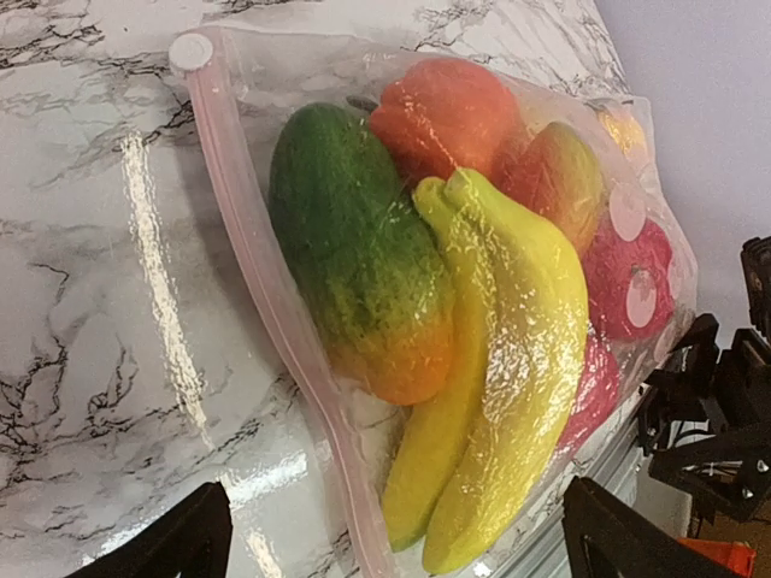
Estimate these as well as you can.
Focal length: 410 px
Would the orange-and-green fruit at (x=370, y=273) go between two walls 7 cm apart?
Yes

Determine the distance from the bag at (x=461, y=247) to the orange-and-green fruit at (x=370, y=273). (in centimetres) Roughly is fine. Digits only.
3

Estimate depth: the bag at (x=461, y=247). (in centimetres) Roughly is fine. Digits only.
13

